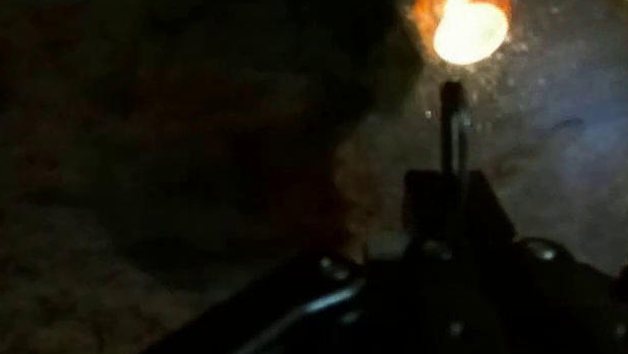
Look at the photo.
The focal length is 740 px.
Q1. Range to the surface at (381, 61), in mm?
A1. Around 179 millimeters

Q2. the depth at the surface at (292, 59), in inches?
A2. Around 6.8 inches

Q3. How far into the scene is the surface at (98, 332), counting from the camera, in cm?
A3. Around 23.6 centimeters

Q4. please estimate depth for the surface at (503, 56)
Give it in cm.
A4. Around 18.4 centimeters

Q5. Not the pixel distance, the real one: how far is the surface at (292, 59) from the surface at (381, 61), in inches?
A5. Around 0.9 inches

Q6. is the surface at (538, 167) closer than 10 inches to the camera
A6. Yes

